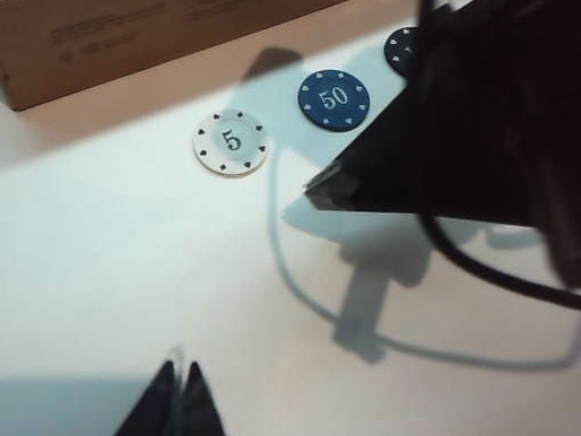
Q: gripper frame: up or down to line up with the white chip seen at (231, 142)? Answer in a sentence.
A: In gripper coordinates, pointing straight at the white chip seen at (231, 142) requires the gripper to move down.
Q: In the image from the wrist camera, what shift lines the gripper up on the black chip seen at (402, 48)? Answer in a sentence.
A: The in-plane displacement between the gripper axis and the black chip seen at (402, 48) amounts to 10.6 cm to the right and 0.2 cm up.
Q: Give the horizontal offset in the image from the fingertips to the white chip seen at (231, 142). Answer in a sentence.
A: The left-right offset of the white chip seen at (231, 142) with respect to the end effector is 0.9 cm to the right.
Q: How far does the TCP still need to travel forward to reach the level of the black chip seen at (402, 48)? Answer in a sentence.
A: The approach depth from the fingertips to the black chip seen at (402, 48) is about 22.8 cm.
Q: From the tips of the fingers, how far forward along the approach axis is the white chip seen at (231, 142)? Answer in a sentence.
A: Along the tool axis, the white chip seen at (231, 142) sits beyond the tool tip by 16.7 cm.
